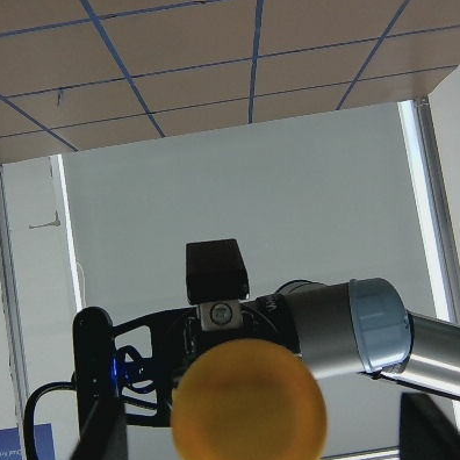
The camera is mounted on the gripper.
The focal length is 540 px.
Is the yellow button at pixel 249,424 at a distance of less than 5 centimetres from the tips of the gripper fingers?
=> Yes.
